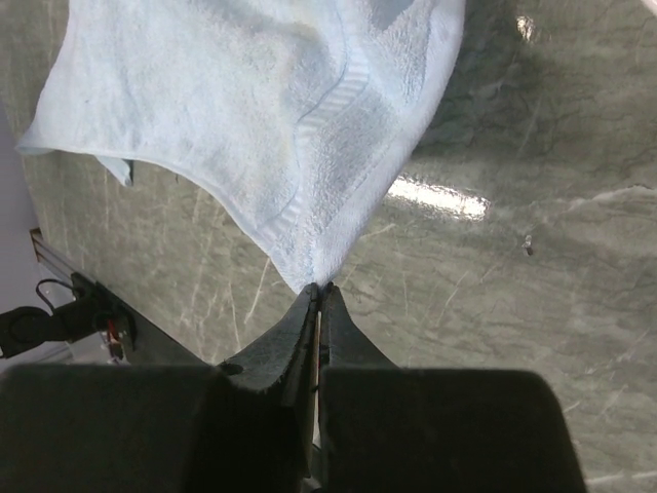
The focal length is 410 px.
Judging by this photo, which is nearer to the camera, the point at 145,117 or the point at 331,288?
the point at 331,288

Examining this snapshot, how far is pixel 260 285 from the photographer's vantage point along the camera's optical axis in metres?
0.385

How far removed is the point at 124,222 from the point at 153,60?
0.245 metres

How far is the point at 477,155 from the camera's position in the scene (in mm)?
223

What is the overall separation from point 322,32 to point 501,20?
0.337ft

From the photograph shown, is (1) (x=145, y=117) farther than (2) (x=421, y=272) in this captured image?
Yes

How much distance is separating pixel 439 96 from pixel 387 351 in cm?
19.5

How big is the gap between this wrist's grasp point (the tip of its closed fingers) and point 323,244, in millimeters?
24

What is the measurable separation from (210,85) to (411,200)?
0.625 ft

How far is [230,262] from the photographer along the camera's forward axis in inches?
15.92

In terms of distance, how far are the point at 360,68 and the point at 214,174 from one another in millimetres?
179

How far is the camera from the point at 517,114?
0.204m

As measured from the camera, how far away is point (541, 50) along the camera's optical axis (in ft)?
0.620

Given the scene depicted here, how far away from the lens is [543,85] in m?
0.193

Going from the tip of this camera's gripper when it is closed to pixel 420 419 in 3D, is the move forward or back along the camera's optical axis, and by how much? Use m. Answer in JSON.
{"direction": "back", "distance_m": 0.118}

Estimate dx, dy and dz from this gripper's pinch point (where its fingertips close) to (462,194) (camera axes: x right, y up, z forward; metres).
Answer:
(0.079, 0.047, 0.086)

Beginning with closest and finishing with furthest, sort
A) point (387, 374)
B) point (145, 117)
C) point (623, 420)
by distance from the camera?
point (387, 374), point (623, 420), point (145, 117)

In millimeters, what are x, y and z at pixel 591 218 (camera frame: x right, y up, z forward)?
(127, 13, 198)

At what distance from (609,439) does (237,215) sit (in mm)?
300

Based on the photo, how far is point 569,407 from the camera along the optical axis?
0.236 meters

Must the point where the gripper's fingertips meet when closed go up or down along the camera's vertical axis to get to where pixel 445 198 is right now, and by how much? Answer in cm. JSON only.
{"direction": "up", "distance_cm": 4.6}

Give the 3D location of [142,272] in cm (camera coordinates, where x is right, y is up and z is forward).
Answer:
(-26.3, -3.8, 54.4)

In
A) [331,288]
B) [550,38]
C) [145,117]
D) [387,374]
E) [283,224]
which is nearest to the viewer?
[387,374]

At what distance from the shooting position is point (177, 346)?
0.549 meters

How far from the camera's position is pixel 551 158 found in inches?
7.91

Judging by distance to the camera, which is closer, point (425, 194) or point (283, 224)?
point (425, 194)

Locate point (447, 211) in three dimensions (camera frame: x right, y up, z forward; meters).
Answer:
(0.067, 0.020, 0.244)
